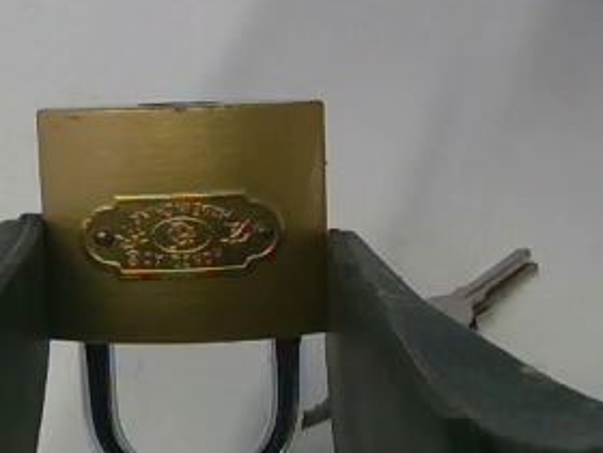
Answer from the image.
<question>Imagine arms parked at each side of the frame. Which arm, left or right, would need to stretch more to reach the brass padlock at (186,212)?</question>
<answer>right</answer>
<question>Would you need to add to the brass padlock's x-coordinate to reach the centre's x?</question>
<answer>yes</answer>
